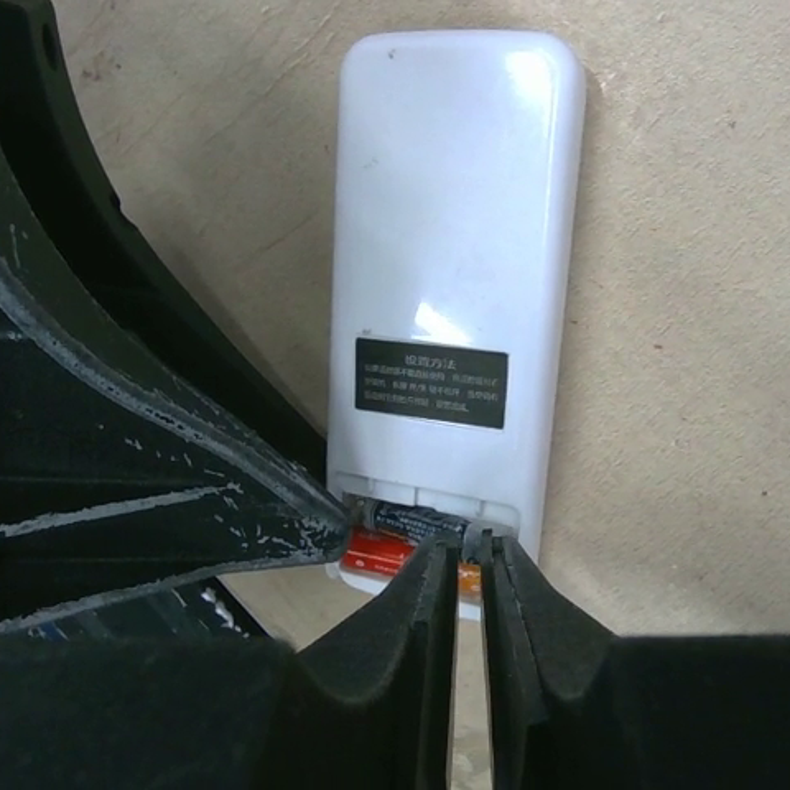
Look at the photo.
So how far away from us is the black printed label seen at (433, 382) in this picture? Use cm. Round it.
16 centimeters
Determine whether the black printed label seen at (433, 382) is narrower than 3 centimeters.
yes
